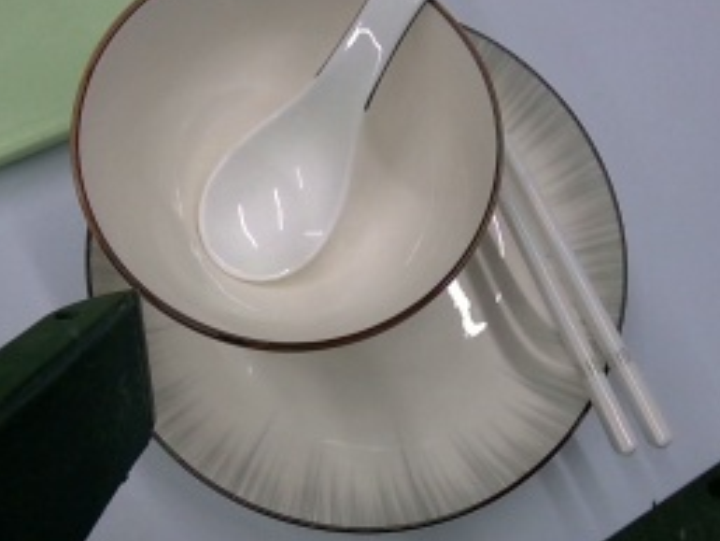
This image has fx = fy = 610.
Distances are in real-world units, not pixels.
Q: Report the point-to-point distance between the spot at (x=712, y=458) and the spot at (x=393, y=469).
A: 13.3 cm
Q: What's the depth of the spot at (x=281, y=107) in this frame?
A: 19.6 cm
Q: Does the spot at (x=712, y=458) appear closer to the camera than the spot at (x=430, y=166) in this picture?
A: No
